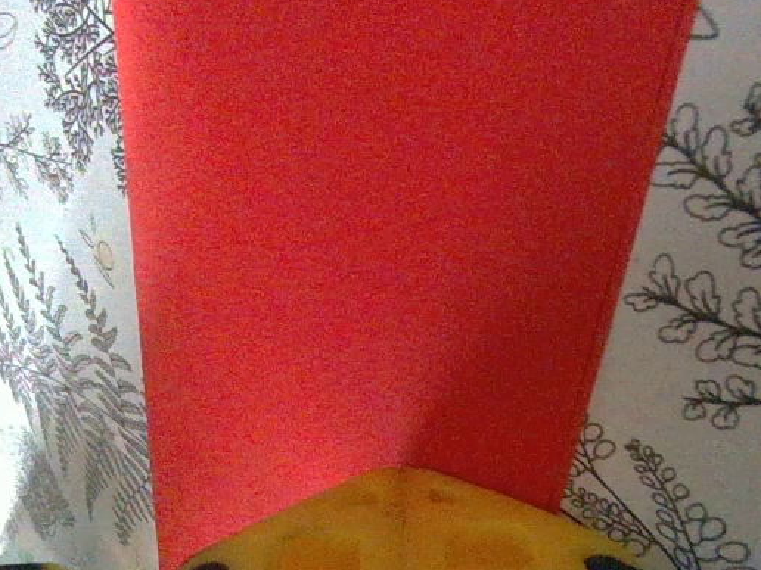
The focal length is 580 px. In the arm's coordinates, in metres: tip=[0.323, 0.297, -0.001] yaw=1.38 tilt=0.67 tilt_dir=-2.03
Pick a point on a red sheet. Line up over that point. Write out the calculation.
Red sheet: at (393, 124)
Spot straight below the gripper: (406, 494)
Gap right in the image ≈ -0.001 m
Gap up in the image ≈ 0.058 m
Image right, in the arm's axes = (cos(yaw), sin(yaw)) = (cos(1.38), sin(1.38)) = (0.190, 0.982)
Image up, in the arm's axes = (-sin(yaw), cos(yaw)) = (-0.982, 0.190)
Move = gap right · image right + gap up · image up = -0.001 · (0.190, 0.982) + 0.058 · (-0.982, 0.190) = (-0.057, 0.010) m
Goal = tip + move = (0.323, 0.297) + (-0.057, 0.010) = (0.266, 0.307) m
Distance to move = √((-0.057)² + 0.010²) = 0.058 m
Already lined up (within 0.02 m)? 0.058 ≥ 0.02, so no
